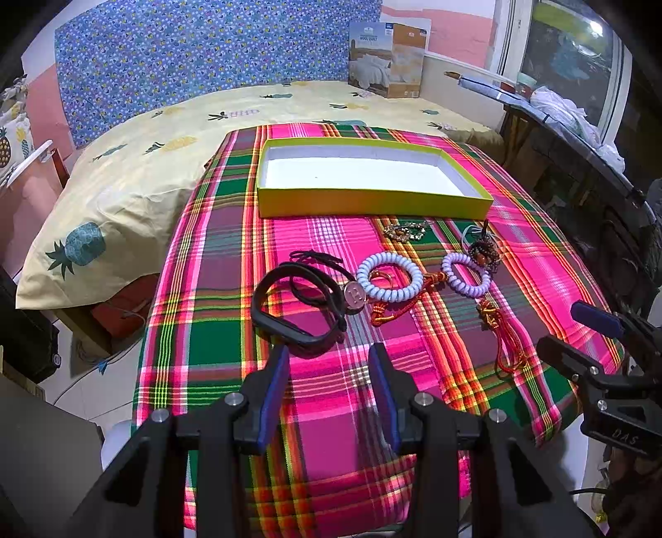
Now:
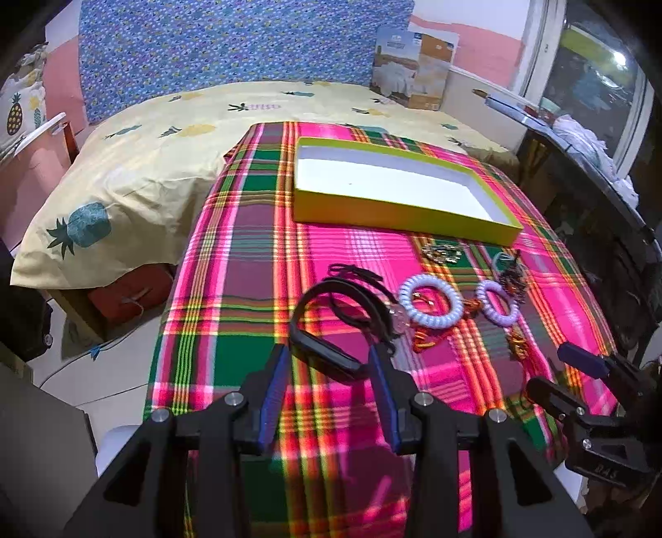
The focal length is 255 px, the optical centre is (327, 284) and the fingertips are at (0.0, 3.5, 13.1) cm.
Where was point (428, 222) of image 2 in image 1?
[389, 204]
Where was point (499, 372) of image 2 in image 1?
[468, 342]
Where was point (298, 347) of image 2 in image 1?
[260, 327]
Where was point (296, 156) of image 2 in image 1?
[265, 158]
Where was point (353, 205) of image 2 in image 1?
[315, 197]
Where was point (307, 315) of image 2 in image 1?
[270, 299]
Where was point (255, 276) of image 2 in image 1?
[225, 270]
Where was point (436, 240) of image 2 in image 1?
[400, 220]
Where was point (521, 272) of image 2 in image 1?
[493, 242]
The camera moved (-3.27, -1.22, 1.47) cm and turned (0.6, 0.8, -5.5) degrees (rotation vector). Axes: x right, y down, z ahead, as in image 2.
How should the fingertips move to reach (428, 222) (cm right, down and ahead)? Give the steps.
Match in image 1: (389, 204)
Lens distortion: too large to triangulate
Depth by eye ≈ 23.6 cm
Right of the camera ≈ 10.1 cm
Down from the camera ≈ -6.1 cm
From the fingertips = (right, down, depth) - fingertips = (10.1, -6.1, 23.6) - (0.0, 3.5, 13.1) = (10.1, -9.6, 10.5) cm
Between the fingers? no
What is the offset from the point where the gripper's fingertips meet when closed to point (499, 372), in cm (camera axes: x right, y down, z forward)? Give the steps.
Match in image 1: (468, 342)
Lens distortion: too large to triangulate
Depth by eye ≈ 15.8 cm
Right of the camera ≈ 13.5 cm
Down from the camera ≈ 6.9 cm
From the fingertips = (right, down, depth) - fingertips = (13.5, 6.9, 15.8) - (0.0, 3.5, 13.1) = (13.5, 3.4, 2.7) cm
Between the fingers? no
